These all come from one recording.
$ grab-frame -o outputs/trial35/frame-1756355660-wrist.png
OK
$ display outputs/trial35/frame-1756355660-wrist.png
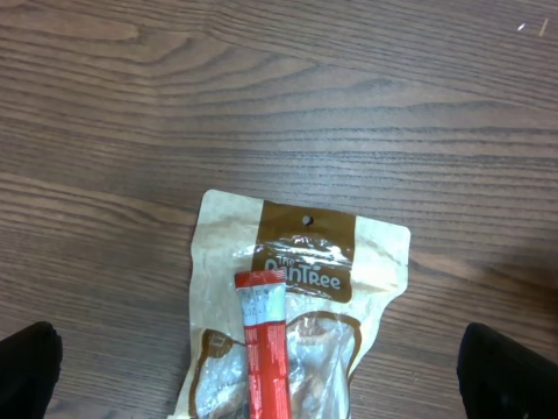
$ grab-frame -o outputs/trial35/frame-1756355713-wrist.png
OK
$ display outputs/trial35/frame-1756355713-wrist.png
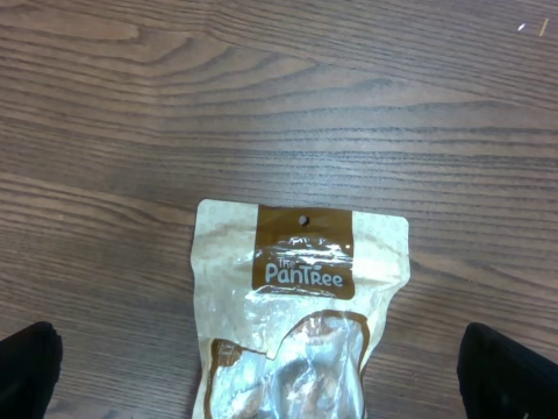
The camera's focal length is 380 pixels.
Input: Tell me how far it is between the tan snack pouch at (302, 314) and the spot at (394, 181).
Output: about 4.7 inches
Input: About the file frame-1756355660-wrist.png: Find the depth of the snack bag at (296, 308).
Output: about 10.2 inches
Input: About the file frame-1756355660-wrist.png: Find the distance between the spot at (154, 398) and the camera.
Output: about 11.0 inches
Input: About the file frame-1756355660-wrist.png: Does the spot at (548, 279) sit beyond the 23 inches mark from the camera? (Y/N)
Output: N
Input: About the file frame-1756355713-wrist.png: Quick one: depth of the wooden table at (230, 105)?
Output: about 10.7 inches
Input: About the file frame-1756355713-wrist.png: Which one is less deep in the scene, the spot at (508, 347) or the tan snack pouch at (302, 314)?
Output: the spot at (508, 347)
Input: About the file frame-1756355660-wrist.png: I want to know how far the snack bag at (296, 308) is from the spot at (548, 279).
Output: about 7.9 inches
